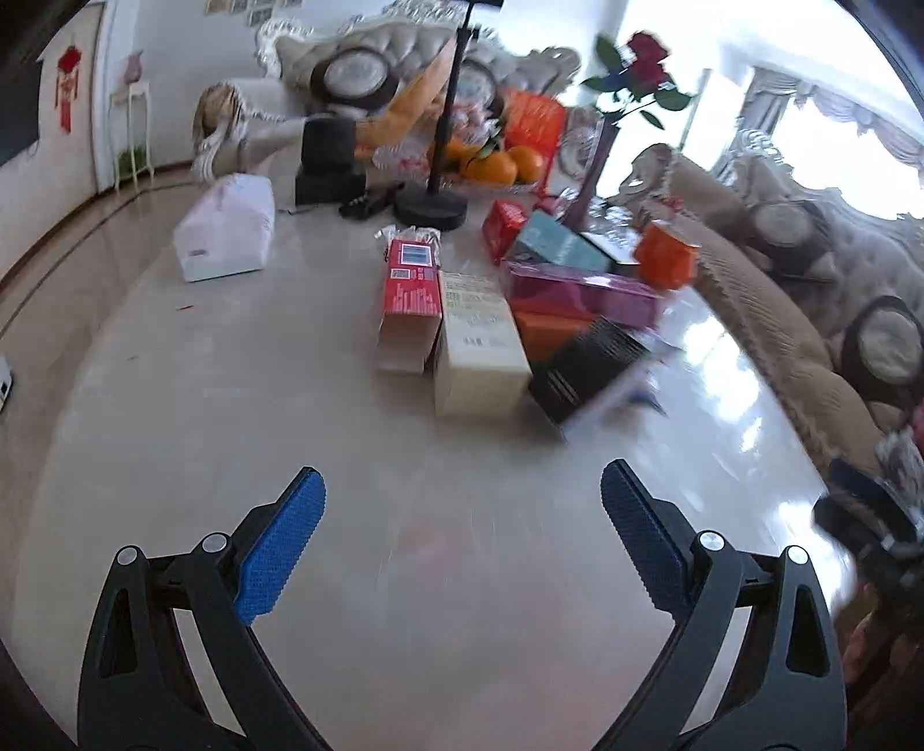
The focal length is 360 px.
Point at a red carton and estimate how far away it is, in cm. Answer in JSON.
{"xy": [412, 311], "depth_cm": 20.8}
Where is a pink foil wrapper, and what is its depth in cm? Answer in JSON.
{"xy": [534, 287], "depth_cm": 23.7}
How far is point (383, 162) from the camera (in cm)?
49.1
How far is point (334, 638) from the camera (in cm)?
11.7
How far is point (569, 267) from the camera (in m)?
0.266
